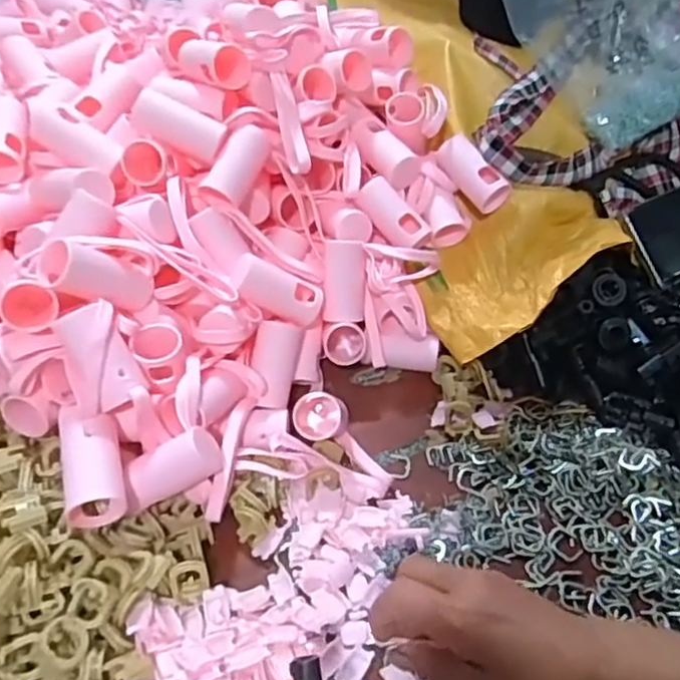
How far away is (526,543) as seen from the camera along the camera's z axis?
43.8 centimetres

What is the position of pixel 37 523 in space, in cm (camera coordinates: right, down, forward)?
(-16.9, 10.4, 40.7)

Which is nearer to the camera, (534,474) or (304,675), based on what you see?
(304,675)

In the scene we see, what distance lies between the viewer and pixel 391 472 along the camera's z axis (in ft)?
1.582

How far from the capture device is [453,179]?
535 mm

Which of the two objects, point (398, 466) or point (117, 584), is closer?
point (117, 584)

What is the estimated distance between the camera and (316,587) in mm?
419

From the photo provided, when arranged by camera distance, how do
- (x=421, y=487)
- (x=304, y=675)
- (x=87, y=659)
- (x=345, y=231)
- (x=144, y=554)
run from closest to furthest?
1. (x=304, y=675)
2. (x=87, y=659)
3. (x=144, y=554)
4. (x=421, y=487)
5. (x=345, y=231)

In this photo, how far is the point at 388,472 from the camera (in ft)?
1.576

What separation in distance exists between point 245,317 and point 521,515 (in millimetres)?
237

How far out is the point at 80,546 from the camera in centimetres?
40.8

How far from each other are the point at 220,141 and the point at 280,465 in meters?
0.237

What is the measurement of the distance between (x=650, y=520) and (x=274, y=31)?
45.1 cm

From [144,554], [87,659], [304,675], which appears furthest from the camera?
[144,554]

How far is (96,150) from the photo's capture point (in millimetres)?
492

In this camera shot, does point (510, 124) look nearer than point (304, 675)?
No

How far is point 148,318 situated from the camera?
46.8 cm

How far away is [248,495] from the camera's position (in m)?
0.451

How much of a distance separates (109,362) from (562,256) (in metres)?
0.331

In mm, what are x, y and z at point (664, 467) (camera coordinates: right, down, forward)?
(236, 93, 460)

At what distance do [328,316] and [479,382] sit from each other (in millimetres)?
130

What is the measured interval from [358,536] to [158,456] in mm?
134

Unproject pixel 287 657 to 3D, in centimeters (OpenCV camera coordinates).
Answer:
(-2.8, 17.8, 38.2)
